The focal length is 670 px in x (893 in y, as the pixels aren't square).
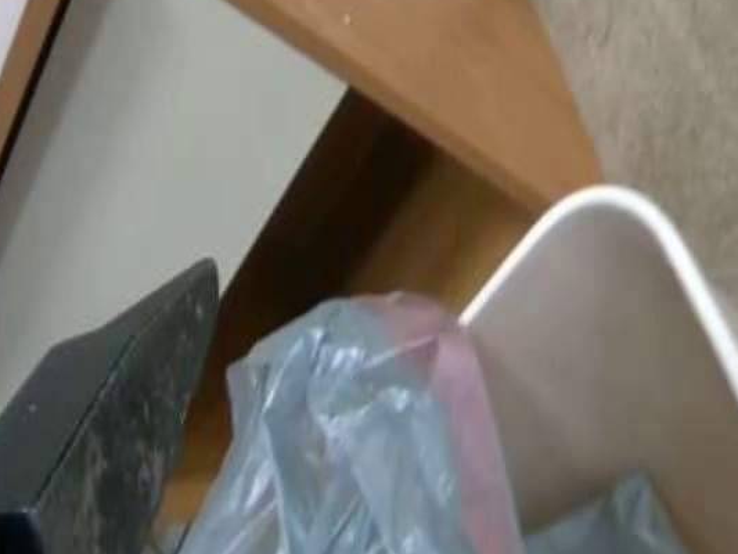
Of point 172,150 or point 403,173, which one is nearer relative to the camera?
point 172,150

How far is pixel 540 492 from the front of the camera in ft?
1.214

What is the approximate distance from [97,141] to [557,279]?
0.279 meters

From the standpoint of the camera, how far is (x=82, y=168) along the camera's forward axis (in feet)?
1.381

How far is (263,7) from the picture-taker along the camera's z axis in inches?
14.85

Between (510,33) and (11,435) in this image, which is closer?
(11,435)

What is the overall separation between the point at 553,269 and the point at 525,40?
0.423 m

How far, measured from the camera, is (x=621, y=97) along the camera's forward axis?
605mm

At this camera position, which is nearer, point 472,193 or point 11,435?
point 11,435

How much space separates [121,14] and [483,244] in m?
0.343

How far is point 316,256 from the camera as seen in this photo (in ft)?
2.885

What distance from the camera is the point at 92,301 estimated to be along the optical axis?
1.595ft

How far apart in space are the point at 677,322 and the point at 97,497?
0.864 feet

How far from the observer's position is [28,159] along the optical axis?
1.353 ft

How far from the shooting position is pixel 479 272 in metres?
0.599

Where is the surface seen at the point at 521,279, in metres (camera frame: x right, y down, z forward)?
(0.064, 0.001, 0.279)

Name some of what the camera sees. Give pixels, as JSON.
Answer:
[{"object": "bag", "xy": [356, 510]}]

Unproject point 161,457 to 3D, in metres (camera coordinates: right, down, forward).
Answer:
(-0.030, 0.020, 0.107)
